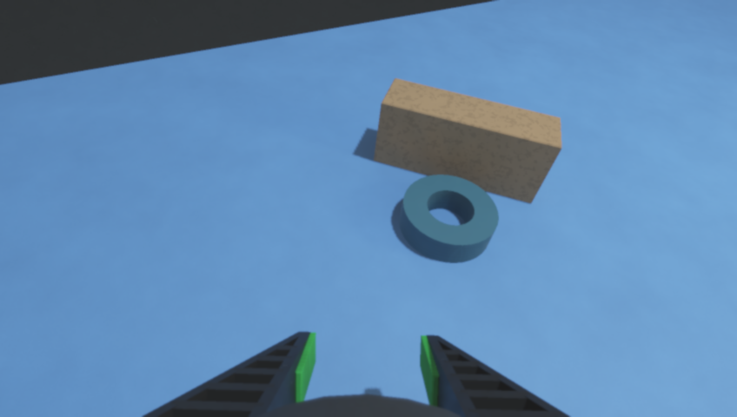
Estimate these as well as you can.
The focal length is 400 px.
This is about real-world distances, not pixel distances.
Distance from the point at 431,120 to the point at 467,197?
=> 0.059m.
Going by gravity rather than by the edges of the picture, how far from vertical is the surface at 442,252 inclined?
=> 0°.
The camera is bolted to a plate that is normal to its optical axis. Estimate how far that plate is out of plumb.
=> 47°.
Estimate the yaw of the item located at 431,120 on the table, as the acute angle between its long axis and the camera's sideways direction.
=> 17°.
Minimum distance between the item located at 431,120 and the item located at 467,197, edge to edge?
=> 0.014m.
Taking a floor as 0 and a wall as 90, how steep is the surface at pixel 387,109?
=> 89°.
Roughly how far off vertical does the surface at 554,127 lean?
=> 90°.
